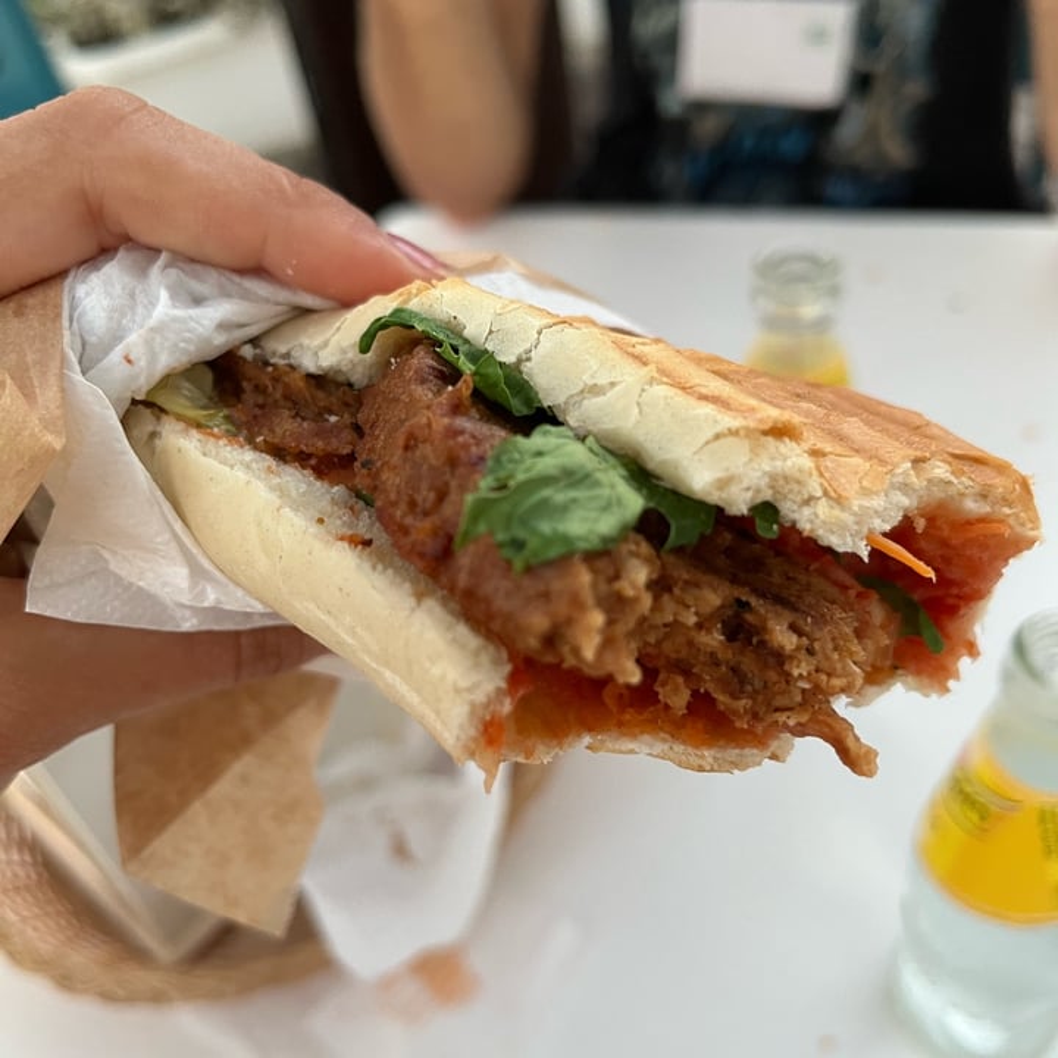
### How far off is the shredded carrot located at (901, 554) from whoever took this picture?
0.296 meters

